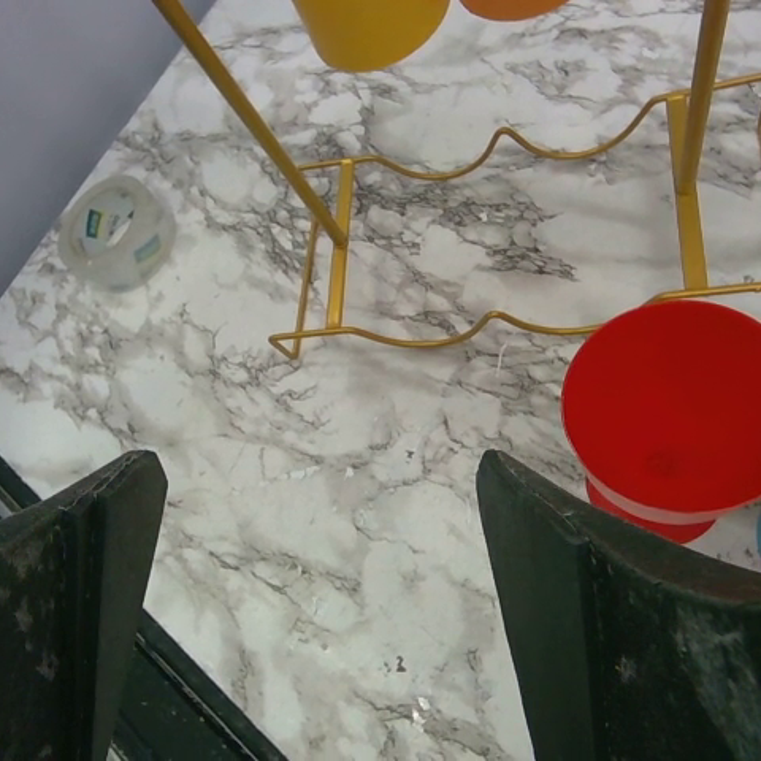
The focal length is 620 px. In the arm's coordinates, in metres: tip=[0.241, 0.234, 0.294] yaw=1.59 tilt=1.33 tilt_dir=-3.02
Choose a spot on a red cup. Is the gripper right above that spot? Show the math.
Red cup: at (690, 403)
Spot straight below the gripper: (506, 592)
Gap right in the picture ~ 0.107 m
Gap up in the picture ~ 0.062 m
Picture right, in the arm's axes = (cos(yaw), sin(yaw)) = (cos(1.59), sin(1.59)) = (-0.019, 1.000)
Picture up, in the arm's axes = (-sin(yaw), cos(yaw)) = (-1.000, -0.019)
Move = gap right * picture right + gap up * picture up = 0.107 * (-0.019, 1.000) + 0.062 * (-1.000, -0.019) = (-0.064, 0.106) m
Target = tip + move = (0.241, 0.234) + (-0.064, 0.106) = (0.177, 0.340) m
Length of the move = sqrt((-0.064)**2 + 0.106**2) = 0.124 m
Lined up (within 0.02 m)? 0.124 >= 0.02, so no
